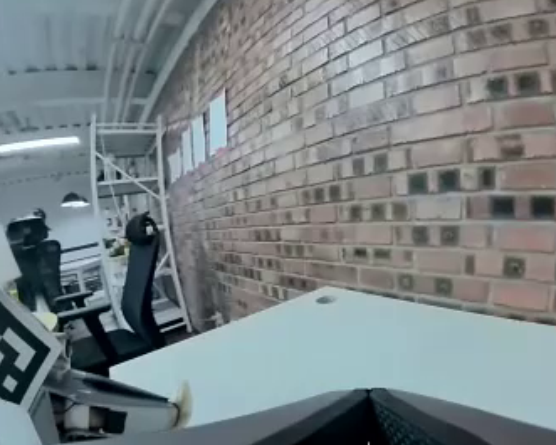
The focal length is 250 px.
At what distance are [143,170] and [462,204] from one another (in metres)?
3.415

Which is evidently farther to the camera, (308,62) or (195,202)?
(195,202)

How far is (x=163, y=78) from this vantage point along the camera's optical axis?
258.5 centimetres

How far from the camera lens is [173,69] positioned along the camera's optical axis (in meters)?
2.235

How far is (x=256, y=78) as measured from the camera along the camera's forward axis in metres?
1.052

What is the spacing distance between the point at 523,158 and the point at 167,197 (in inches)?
103.77

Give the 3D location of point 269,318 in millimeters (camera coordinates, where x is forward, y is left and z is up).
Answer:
(592, 28, -225)

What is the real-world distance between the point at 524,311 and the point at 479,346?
0.160 metres

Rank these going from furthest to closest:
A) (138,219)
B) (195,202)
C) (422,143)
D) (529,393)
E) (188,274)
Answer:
(188,274), (195,202), (138,219), (422,143), (529,393)

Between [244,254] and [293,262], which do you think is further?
[244,254]

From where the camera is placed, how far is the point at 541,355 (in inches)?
8.03

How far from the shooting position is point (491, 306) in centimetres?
37.1

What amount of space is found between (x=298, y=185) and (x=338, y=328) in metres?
0.520

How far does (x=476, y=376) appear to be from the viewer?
22.5 cm

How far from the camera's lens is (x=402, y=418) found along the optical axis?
0.062 metres

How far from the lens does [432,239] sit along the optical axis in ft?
1.592

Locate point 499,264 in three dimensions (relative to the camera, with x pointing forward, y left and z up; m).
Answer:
(0.360, -0.425, -0.071)

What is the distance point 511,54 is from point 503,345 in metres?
0.558

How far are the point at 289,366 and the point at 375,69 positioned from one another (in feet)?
2.295

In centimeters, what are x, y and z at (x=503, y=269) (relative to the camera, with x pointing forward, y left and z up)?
(35.4, -43.0, -8.0)

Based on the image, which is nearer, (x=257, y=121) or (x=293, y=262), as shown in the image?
(x=293, y=262)

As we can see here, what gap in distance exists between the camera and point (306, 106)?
0.805 meters

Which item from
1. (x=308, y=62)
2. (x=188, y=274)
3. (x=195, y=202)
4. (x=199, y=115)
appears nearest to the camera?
(x=308, y=62)
